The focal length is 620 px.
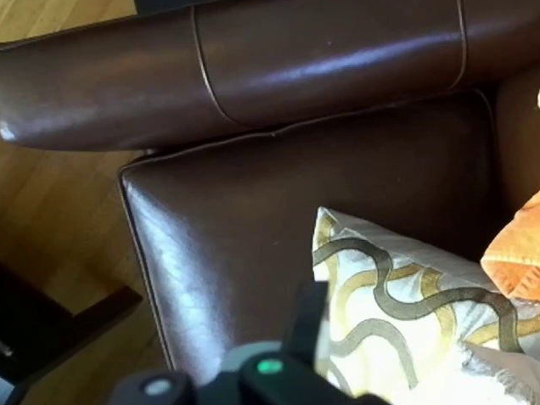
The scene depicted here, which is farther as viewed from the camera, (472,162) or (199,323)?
(199,323)

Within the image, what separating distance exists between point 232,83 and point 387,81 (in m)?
0.169

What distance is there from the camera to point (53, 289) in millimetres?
1469

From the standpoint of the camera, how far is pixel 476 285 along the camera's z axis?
25.02 inches

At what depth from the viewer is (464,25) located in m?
0.624

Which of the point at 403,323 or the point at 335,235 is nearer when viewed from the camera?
the point at 403,323

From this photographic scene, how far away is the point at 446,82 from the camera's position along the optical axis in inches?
27.31

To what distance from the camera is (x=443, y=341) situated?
639 millimetres

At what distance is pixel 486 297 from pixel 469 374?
209 millimetres

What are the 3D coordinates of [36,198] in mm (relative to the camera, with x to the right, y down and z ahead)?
(-486, -6, 1432)

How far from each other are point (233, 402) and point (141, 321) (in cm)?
134.9

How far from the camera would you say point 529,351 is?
54.4cm

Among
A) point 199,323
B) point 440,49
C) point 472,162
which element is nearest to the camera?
point 440,49

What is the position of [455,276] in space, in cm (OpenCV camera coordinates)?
(20.5, 8.2, 66.5)

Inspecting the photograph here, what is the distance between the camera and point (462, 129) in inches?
31.66

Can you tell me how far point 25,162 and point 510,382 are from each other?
122.8 centimetres

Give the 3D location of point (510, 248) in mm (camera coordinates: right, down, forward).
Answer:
(235, 44, 581)

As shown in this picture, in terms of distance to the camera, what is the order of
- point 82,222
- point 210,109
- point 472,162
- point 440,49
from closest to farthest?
1. point 440,49
2. point 210,109
3. point 472,162
4. point 82,222

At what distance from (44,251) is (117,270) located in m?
0.164

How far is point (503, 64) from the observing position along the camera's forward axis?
65.6 cm

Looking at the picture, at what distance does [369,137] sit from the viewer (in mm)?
837

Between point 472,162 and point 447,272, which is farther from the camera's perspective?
point 472,162

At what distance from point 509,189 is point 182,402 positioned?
2.556 feet
